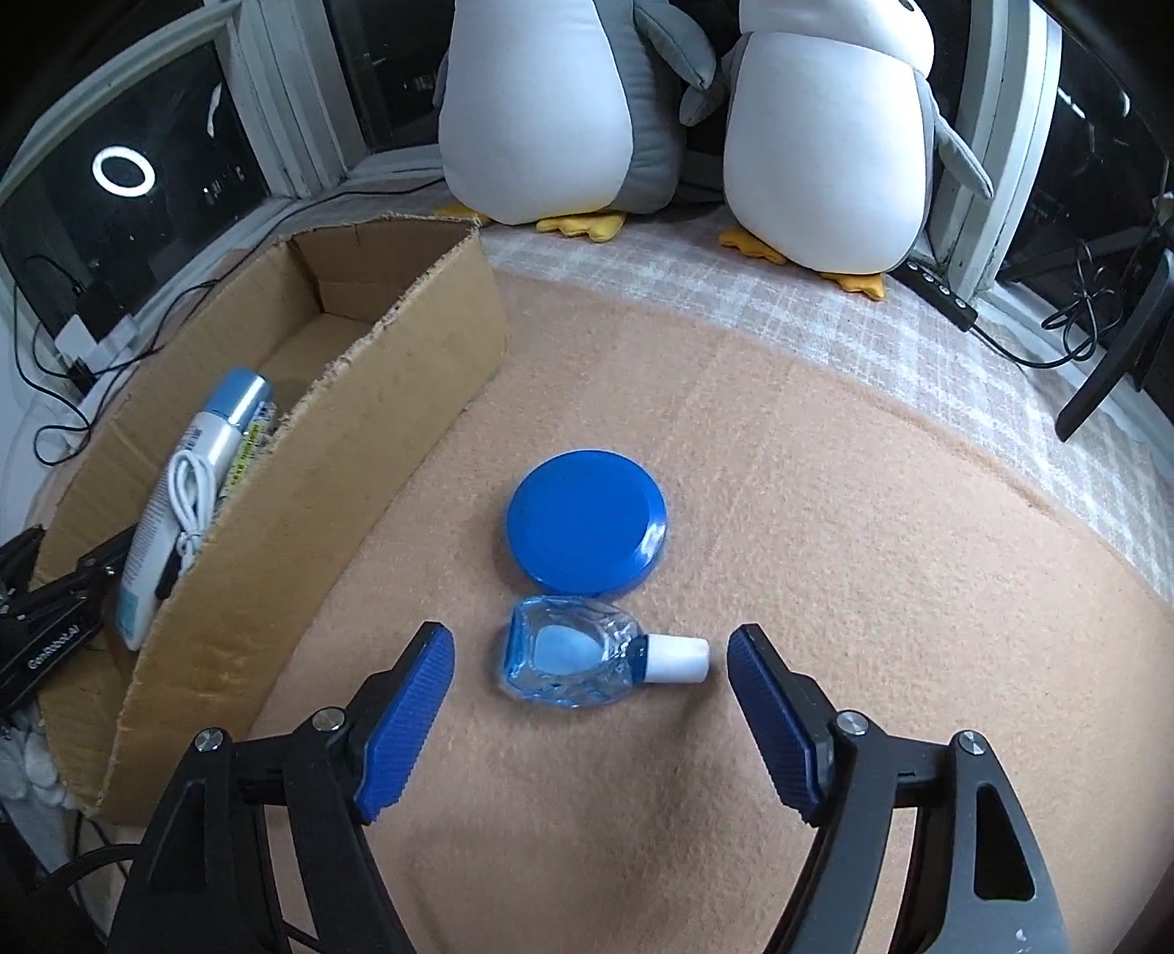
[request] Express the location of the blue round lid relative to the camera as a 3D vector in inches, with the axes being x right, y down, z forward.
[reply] [0.0, 0.1, 5.4]
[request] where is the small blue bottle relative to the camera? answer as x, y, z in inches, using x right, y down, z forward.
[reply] [-0.2, 1.5, 4.7]
